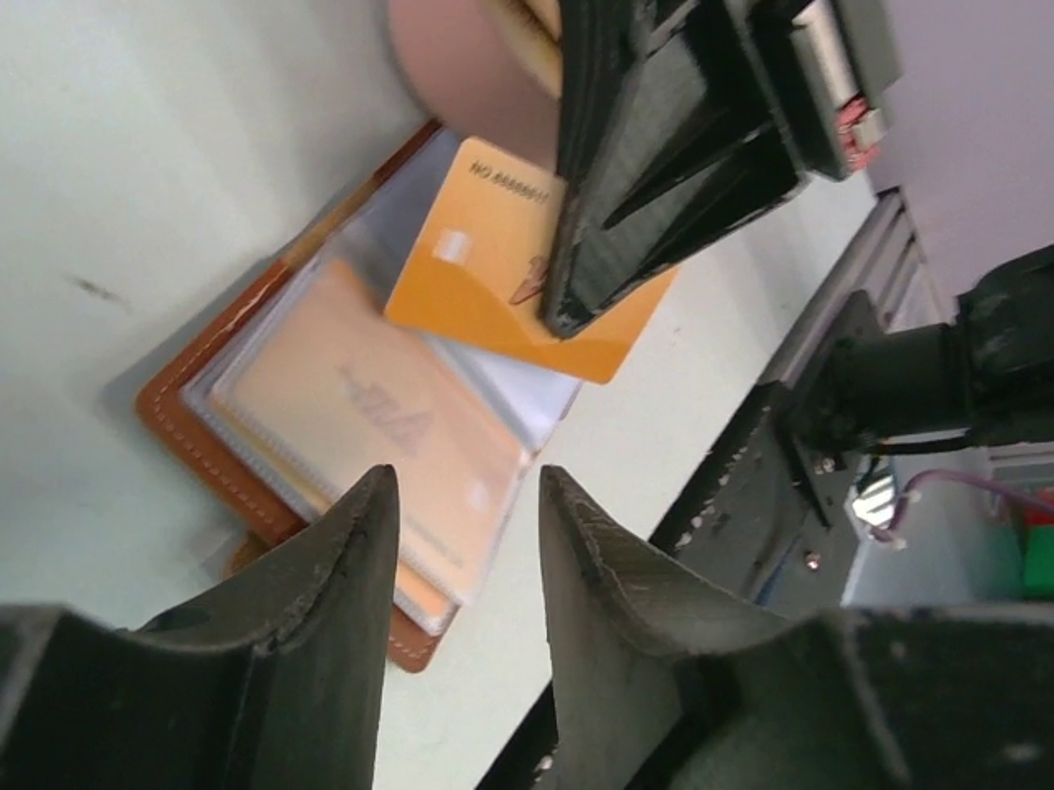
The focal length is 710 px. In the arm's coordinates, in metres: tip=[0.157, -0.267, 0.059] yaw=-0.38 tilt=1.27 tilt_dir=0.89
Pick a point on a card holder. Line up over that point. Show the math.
Card holder: at (177, 427)
Where the gripper would land: (329, 505)
Offset right in the image ≈ -0.044 m
Offset up in the image ≈ 0.014 m
Image right, in the arm's axes = (cos(yaw), sin(yaw)) = (cos(-0.38), sin(-0.38)) = (0.929, -0.371)
Image up, in the arm's axes = (-sin(yaw), cos(yaw)) = (0.371, 0.929)
Move = offset right × image right + offset up × image up = -0.044 × (0.929, -0.371) + 0.014 × (0.371, 0.929) = (-0.036, 0.029) m
New position = tip + move = (0.157, -0.267) + (-0.036, 0.029) = (0.121, -0.238) m
Length of the move = √((-0.036)² + 0.029²) = 0.046 m
Lined up before the move (within 0.02 m)? 0.046 ≥ 0.02, so no
